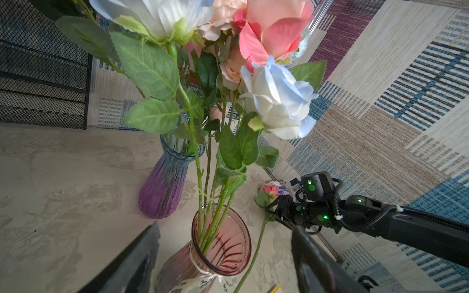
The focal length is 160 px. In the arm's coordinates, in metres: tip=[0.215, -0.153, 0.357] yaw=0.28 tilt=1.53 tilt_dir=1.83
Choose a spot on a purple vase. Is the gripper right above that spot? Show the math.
Purple vase: pixel (165, 182)
Where the gripper would land: below the image
Error right in the image ≈ -0.044 m
Error up in the image ≈ 0.234 m
Image right, in the arm's axes = (cos(yaw), sin(yaw)) = (cos(0.28), sin(0.28)) = (0.961, 0.276)
Image up, in the arm's axes = (-sin(yaw), cos(yaw)) = (-0.276, 0.961)
Move = error right × image right + error up × image up = -0.044 × (0.961, 0.276) + 0.234 × (-0.276, 0.961) = (-0.107, 0.213) m
Target = tip + move = (0.215, -0.153) + (-0.107, 0.213) = (0.108, 0.060) m
Length of the move = √((-0.107)² + 0.213²) = 0.238 m
Lined up (within 0.02 m)? 0.238 ≥ 0.02, so no
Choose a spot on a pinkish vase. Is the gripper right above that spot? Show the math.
Pinkish vase: pixel (220, 244)
Where the gripper would land: below the image
Error right in the image ≈ 0.083 m
Error up in the image ≈ 0.112 m
Image right, in the arm's axes = (cos(yaw), sin(yaw)) = (cos(0.28), sin(0.28)) = (0.961, 0.276)
Image up, in the arm's axes = (-sin(yaw), cos(yaw)) = (-0.276, 0.961)
Move = error right × image right + error up × image up = 0.083 × (0.961, 0.276) + 0.112 × (-0.276, 0.961) = (0.049, 0.131) m
Target = tip + move = (0.215, -0.153) + (0.049, 0.131) = (0.264, -0.022) m
Length of the move = √(0.049² + 0.131²) = 0.140 m
Lined up (within 0.02 m)? 0.140 ≥ 0.02, so no
